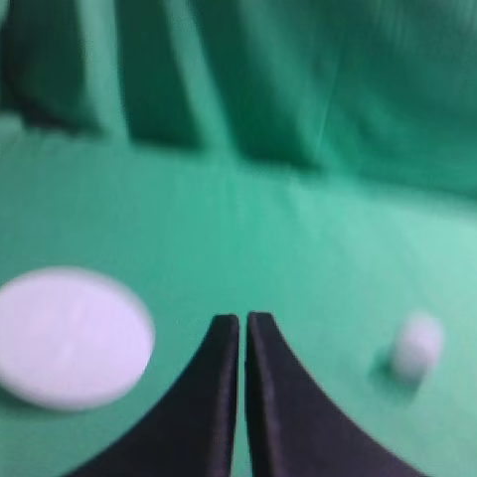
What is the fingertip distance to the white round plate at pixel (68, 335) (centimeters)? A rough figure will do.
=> Approximately 25 cm.
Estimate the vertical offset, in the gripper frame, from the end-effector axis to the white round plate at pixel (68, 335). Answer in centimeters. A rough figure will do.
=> Down 12 cm.
